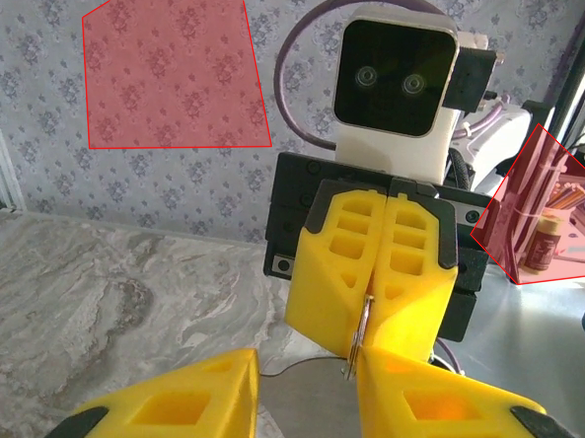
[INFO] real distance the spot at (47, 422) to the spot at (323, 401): 30 cm
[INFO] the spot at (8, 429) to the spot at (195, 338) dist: 21 cm
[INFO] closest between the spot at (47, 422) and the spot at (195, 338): the spot at (47, 422)
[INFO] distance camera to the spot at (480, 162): 36 cm
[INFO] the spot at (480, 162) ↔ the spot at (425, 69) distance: 26 cm
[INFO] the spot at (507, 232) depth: 69 cm
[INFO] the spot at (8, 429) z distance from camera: 40 cm
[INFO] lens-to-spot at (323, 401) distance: 46 cm
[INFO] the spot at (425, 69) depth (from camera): 14 cm
